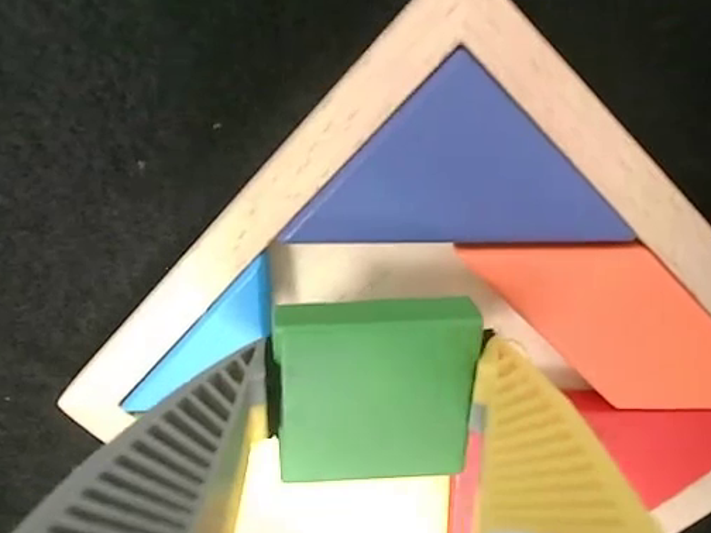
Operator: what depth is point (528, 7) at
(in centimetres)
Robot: 11.1
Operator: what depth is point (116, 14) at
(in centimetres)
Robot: 11.0
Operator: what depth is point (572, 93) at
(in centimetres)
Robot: 11.2
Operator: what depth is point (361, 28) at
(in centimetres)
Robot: 11.2
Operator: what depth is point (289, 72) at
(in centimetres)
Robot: 11.4
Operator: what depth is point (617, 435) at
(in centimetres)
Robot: 13.8
